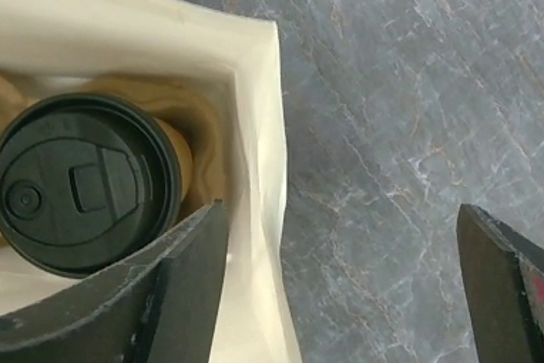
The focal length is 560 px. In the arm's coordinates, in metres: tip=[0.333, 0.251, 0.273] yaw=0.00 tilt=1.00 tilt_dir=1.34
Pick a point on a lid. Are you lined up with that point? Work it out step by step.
Lid: at (84, 177)
Spot straight below the gripper: (222, 205)
Offset right in the image ≈ -0.077 m
Offset up in the image ≈ 0.015 m
Image right, in the arm's axes = (cos(yaw), sin(yaw)) = (cos(0.00), sin(0.00)) = (1.000, 0.000)
Image up, in the arm's axes = (-sin(yaw), cos(yaw)) = (0.000, 1.000)
Move = offset right * image right + offset up * image up = -0.077 * (1.000, 0.000) + 0.015 * (0.000, 1.000) = (-0.077, 0.015) m
Goal = tip + move = (0.333, 0.251) + (-0.077, 0.015) = (0.256, 0.266) m
Length of the move = sqrt((-0.077)^2 + 0.015^2) = 0.078 m
Lined up (within 0.02 m)? 0.078 >= 0.02, so no
